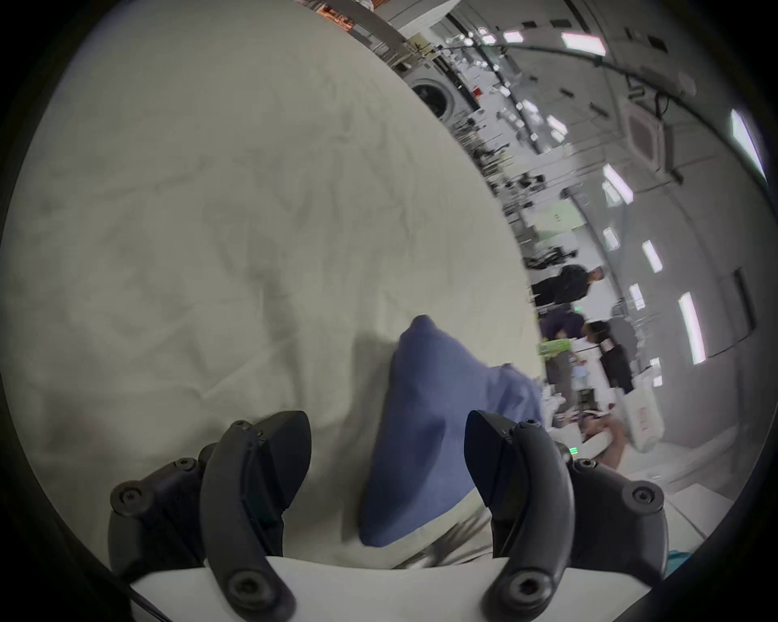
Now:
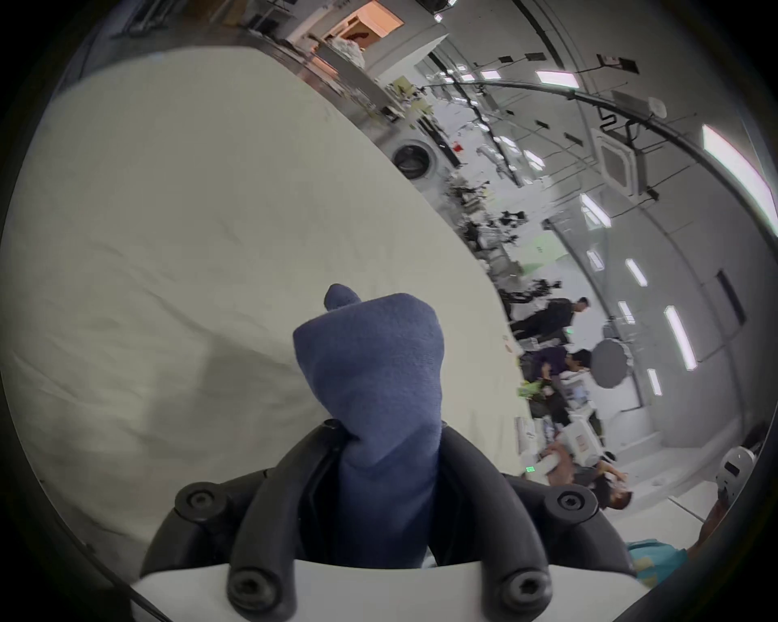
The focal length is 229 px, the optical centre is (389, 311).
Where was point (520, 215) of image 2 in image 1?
[540, 179]
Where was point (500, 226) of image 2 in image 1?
[518, 188]
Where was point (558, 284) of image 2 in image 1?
[574, 254]
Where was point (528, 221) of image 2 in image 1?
[547, 188]
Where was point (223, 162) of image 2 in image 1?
out of view
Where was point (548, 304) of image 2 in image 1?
[562, 271]
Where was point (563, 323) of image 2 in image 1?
[579, 291]
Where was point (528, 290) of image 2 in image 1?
[542, 257]
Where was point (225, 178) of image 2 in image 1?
out of view
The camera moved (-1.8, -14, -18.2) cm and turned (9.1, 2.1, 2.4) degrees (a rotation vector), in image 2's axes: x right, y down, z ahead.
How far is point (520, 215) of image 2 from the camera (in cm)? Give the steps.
In image 1: (540, 179)
Lens distortion: too large to triangulate
Estimated depth ~ 437.0 cm
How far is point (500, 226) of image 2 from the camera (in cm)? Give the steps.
In image 1: (518, 188)
Lens distortion: too large to triangulate
Estimated depth ~ 457.2 cm
